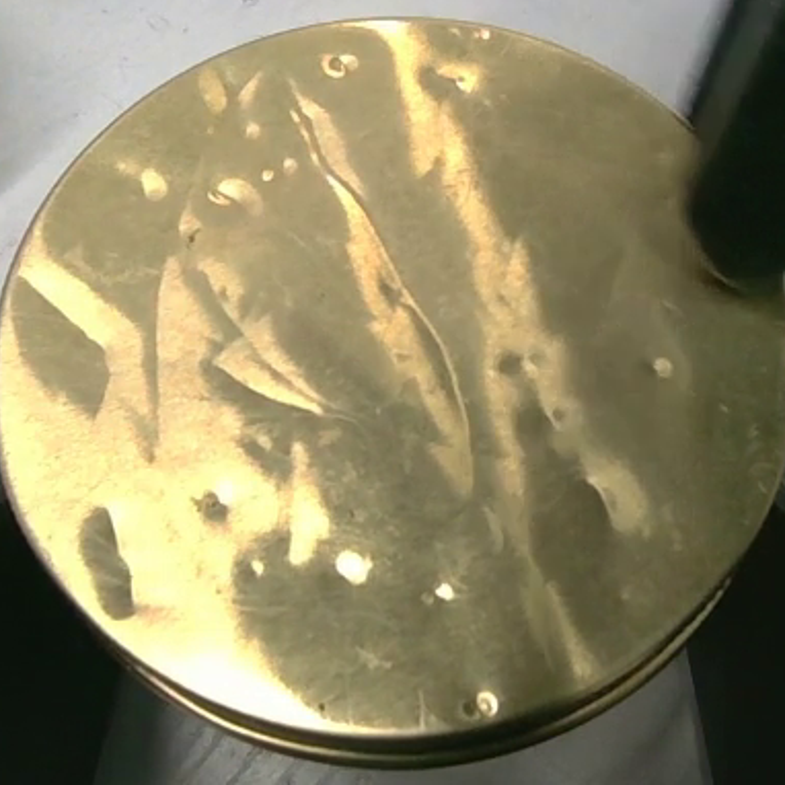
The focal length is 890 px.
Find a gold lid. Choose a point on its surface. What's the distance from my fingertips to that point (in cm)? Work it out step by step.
Where the fingertips would meet: pixel (410, 404), depth ≈ 14.9 cm
Gold lid: pixel (387, 385), depth ≈ 8.6 cm
Ahead = object depth - fingertip depth = 8.6 - 14.9 = -6.3 cm
Right of the fingertips ≈ 0.0 cm
Down from the fingertips ≈ -0.9 cm
Distance = √(ahead² + right² + down²) = √((-6.3)² + 0.0² + (-0.9)²) = 6.4 cm
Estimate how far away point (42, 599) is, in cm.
10.0
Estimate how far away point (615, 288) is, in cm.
9.1
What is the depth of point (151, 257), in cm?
9.2
